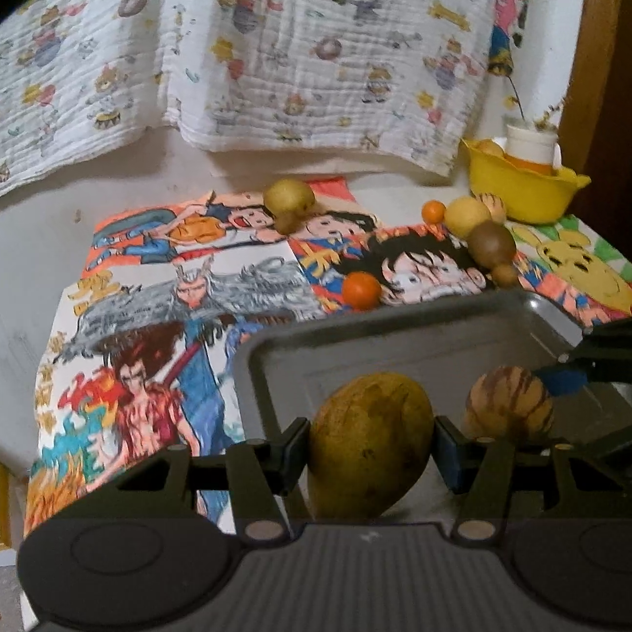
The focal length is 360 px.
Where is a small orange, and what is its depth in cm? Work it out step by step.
Position in the image: (362, 290)
Edge pixels: (341, 291), (381, 291)
Apparent size = 381 − 341 = 40 px
Physical size ≈ 3.5 cm
Depth = focal length × physical size ÷ apparent size = 360 × 3.5 ÷ 40 = 31.5 cm
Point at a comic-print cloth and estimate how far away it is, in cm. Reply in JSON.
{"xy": [182, 302], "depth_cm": 29.1}
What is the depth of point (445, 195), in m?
0.575
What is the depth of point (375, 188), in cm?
55.7
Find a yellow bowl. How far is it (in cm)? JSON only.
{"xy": [523, 194], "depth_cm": 47.6}
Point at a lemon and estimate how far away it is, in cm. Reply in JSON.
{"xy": [467, 216], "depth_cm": 41.7}
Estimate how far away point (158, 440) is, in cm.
19.6
